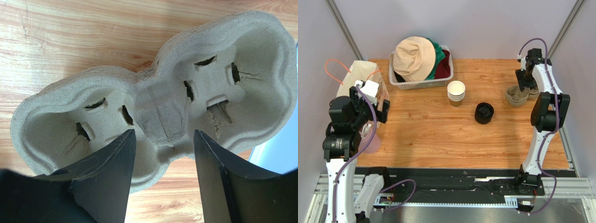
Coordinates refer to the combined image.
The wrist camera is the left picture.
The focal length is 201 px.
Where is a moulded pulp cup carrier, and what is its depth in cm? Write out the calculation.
Position in the image: (165, 99)
Edge pixels: (26, 162), (295, 60)
Apparent size = √((295 − 26)² + (162 − 60)²) = 288 px
True size ≈ 20.3 cm
Depth = focal length × true size ÷ apparent size = 201 × 20.3 ÷ 288 = 14.2 cm
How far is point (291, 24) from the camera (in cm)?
21.2
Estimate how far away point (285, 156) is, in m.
0.311
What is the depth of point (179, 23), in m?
0.191
